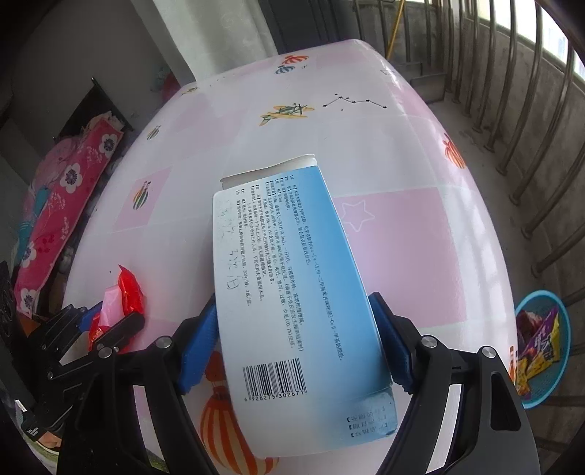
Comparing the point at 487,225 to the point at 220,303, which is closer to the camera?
the point at 220,303

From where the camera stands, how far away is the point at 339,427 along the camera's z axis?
63mm

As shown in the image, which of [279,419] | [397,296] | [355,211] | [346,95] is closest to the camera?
[279,419]

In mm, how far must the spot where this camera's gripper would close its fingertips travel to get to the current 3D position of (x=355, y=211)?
74

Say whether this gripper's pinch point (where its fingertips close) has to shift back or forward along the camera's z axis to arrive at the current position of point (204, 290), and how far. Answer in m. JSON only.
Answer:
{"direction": "forward", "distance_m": 0.023}

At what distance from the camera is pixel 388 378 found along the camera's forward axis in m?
0.070

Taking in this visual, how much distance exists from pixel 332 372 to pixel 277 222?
7.5 centimetres

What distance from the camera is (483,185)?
608 mm

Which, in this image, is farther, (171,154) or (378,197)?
(171,154)

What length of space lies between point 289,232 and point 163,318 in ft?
0.420

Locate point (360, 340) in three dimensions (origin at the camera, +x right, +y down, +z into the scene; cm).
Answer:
(2.5, 3.9, 8.0)

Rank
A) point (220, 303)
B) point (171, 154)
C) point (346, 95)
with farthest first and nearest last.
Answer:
point (171, 154) → point (346, 95) → point (220, 303)

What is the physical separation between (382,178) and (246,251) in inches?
4.59

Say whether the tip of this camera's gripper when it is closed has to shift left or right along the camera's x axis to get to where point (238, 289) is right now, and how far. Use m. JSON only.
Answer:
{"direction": "left", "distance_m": 0.028}

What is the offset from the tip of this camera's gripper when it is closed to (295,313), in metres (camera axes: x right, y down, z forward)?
(-0.002, -0.007, -0.039)

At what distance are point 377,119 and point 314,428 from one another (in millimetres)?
247

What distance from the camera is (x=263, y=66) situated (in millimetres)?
389

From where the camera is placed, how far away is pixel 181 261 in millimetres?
171

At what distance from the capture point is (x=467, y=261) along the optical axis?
115 mm

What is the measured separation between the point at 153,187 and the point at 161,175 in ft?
0.068

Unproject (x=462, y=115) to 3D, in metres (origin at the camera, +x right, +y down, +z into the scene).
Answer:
(0.863, -0.664, 0.798)

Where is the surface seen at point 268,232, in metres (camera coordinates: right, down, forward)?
(-0.015, -0.005, 0.112)

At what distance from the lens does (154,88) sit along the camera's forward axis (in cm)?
103.1

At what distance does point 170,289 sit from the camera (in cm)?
16.1

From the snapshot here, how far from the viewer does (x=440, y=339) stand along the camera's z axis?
10.0 cm

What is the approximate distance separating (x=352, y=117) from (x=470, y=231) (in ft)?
0.527

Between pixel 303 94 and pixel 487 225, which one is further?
pixel 303 94
